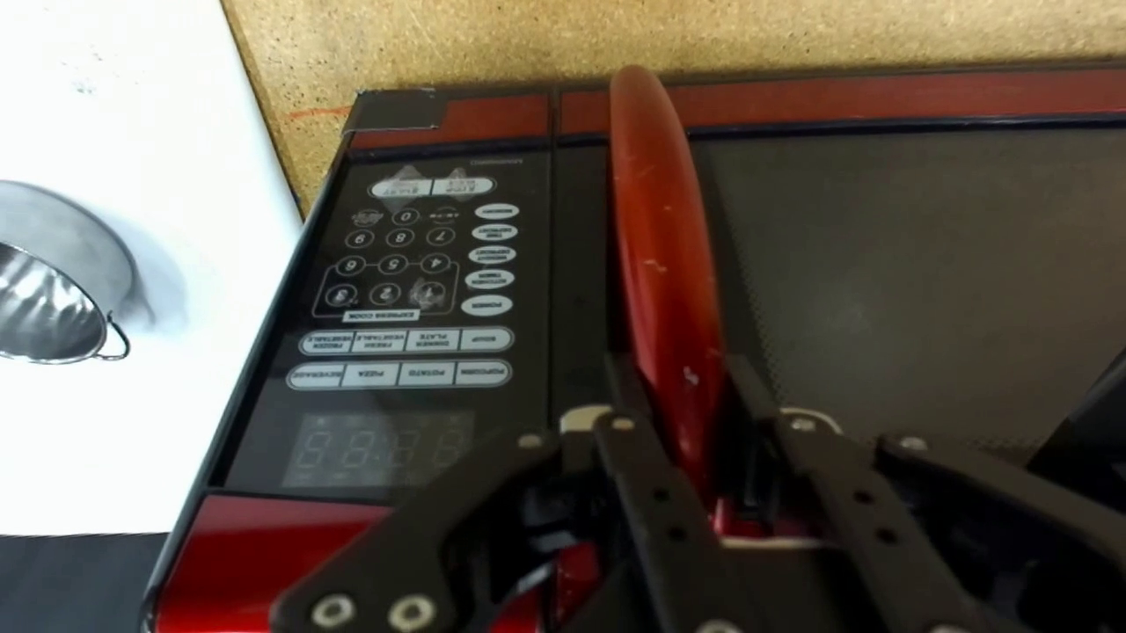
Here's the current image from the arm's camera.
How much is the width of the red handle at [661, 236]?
0.024 m
